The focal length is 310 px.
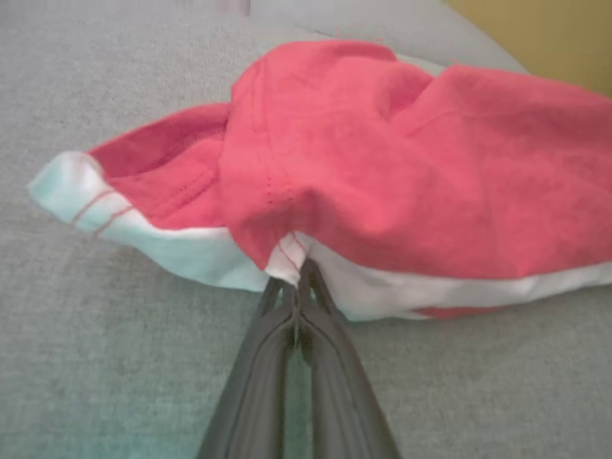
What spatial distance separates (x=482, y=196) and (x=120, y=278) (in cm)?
12.4

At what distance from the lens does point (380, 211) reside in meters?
0.094

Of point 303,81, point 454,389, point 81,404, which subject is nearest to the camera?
point 81,404

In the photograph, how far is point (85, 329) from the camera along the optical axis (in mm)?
85

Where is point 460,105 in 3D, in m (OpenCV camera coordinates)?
(0.063, -0.051, 0.131)

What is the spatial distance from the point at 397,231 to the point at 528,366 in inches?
3.35

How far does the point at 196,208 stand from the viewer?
0.350 ft

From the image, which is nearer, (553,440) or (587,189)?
(553,440)

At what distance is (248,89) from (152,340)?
10.0 centimetres

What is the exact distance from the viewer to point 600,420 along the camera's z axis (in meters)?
0.117

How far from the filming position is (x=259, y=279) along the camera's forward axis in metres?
0.101

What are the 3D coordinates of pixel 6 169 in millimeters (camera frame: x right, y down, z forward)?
(-110, -22, 107)

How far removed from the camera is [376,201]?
0.096m

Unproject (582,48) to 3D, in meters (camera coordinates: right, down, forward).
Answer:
(0.541, -0.354, 0.611)

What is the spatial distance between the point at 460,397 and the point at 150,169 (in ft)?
0.454

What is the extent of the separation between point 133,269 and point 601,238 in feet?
0.599

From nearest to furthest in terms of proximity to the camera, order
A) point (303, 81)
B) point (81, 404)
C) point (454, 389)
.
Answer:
point (81, 404)
point (454, 389)
point (303, 81)

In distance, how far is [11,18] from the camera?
0.180 m

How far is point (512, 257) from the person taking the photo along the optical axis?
0.116 m

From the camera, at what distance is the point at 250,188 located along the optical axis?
0.093 meters

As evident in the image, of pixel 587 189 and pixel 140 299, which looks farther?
pixel 587 189

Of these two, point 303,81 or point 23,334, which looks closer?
point 23,334

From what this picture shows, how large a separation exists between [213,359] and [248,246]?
0.036 m
